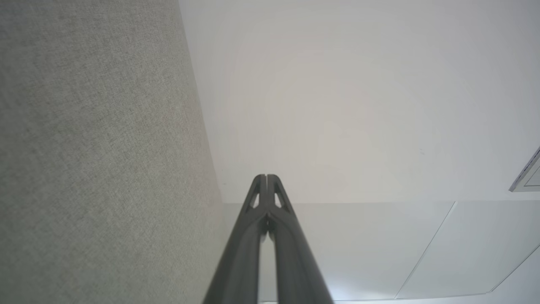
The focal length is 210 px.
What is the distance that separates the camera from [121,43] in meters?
0.185

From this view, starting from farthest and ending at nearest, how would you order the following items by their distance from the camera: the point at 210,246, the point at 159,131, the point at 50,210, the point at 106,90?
the point at 210,246 > the point at 159,131 > the point at 106,90 > the point at 50,210

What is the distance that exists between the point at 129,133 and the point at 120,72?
5.5 cm

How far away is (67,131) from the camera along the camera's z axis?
133mm

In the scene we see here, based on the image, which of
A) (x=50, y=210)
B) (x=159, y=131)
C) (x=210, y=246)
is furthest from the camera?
(x=210, y=246)

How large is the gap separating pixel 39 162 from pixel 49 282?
75 millimetres

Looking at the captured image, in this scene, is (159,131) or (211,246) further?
(211,246)

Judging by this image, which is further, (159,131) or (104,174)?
(159,131)

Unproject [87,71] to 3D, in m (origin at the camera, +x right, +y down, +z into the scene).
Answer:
(-0.136, -0.056, 0.149)

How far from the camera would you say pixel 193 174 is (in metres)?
0.335

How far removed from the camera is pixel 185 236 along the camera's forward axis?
0.295 metres

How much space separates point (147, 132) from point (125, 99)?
0.136 ft

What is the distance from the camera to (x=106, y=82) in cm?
16.6

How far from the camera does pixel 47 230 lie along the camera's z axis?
0.388ft

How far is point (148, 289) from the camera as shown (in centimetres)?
20.3

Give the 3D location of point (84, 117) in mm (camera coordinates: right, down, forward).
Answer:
(-134, -21, 146)

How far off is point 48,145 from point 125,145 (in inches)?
2.51

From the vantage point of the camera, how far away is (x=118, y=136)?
0.177 metres

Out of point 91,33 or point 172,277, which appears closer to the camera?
point 91,33

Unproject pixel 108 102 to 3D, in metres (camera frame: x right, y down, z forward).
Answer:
(-0.133, -0.036, 0.168)

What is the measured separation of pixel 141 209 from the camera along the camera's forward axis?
0.659 feet

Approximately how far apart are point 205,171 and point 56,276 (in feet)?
0.904

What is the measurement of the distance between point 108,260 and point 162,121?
0.150 metres
